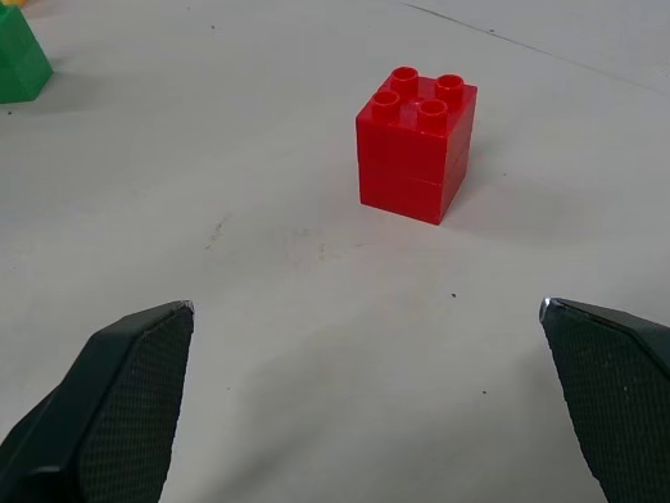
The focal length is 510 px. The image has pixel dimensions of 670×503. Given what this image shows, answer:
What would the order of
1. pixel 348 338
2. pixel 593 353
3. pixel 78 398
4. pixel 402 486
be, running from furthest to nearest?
pixel 348 338 → pixel 402 486 → pixel 593 353 → pixel 78 398

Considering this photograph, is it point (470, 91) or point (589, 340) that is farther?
point (470, 91)

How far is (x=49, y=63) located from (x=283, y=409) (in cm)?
25.1

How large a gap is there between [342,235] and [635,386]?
0.11m

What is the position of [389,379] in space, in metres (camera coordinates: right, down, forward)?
(0.014, 0.033, 0.130)

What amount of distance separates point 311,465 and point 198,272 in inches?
2.93

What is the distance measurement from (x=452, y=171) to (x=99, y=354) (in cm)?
12.6

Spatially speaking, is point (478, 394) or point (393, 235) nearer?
point (478, 394)

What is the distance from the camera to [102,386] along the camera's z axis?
63 mm

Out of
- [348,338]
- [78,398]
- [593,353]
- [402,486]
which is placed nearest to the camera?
[78,398]

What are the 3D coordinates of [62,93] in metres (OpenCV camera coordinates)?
(-0.142, -0.083, 0.261)

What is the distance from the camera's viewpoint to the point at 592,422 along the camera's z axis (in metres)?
0.08

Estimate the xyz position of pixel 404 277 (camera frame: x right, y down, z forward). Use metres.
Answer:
(0.021, 0.008, 0.156)

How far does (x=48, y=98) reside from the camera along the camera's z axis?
0.845 feet

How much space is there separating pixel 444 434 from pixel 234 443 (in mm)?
50

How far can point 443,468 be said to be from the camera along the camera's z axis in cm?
11.2

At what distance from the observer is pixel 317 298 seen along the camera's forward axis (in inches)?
5.99

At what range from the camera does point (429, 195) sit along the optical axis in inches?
6.47

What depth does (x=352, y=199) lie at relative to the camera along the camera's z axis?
18.4cm

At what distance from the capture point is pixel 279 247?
16.9 cm

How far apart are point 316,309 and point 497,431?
2.34 inches

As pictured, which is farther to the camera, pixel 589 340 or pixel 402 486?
pixel 402 486

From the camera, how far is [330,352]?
5.42 inches
